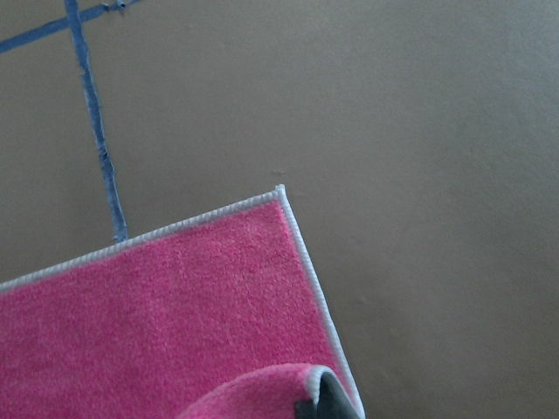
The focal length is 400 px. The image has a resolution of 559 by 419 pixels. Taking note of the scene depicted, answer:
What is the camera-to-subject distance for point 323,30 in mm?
280

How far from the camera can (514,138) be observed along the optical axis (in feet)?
0.82

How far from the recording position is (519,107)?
253 mm

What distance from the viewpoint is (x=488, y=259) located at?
9.27 inches

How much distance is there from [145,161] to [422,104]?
186mm

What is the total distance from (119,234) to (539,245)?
0.841 feet

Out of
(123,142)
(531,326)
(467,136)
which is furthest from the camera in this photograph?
(123,142)

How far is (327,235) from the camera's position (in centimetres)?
24.8

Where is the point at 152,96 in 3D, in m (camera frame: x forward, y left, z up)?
(0.282, 0.089, 0.078)

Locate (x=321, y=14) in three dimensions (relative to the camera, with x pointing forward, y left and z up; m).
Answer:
(0.283, -0.029, 0.136)

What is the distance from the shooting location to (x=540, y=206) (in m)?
0.24

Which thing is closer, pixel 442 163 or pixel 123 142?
pixel 442 163

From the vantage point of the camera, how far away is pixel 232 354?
23.5 cm

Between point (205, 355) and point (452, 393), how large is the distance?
0.14m

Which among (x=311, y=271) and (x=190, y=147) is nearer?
(x=311, y=271)

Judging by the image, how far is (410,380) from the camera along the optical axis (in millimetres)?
226

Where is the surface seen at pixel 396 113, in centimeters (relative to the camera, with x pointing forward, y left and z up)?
(26.1, -7.5, 6.2)

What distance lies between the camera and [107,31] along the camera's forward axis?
0.980ft

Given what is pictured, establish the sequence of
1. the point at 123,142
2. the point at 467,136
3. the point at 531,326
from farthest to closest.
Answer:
the point at 123,142, the point at 467,136, the point at 531,326

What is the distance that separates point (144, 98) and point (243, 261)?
5.35 inches

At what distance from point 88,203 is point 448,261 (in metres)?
0.23

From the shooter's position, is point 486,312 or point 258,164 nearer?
point 486,312

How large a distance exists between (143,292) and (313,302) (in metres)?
0.10
